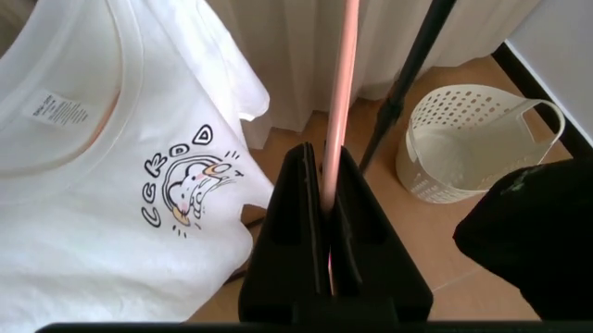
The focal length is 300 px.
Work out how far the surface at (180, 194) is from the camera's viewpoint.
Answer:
~484 mm
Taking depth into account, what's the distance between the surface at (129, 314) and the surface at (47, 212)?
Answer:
~183 mm
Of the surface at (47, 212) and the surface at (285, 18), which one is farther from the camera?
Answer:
the surface at (285, 18)
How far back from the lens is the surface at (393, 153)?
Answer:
~1285 mm
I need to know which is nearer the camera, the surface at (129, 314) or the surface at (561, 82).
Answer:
the surface at (129, 314)
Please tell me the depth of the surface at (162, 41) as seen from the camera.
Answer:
~305 mm
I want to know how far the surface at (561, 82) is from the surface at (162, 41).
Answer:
~1500 mm
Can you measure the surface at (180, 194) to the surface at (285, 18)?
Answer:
~466 mm
